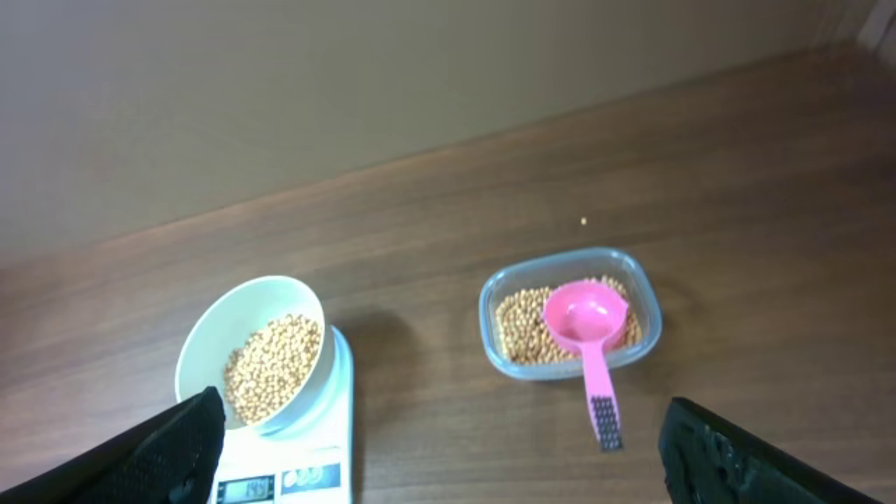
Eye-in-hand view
The Euclidean distance from the gripper fingertips to the scale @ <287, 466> is 44.5 centimetres.
From the hand's current position, the scoop is to the right.
The sideways correction needed to align the end effector with the container @ <567, 266> is 12.4 centimetres to the right.
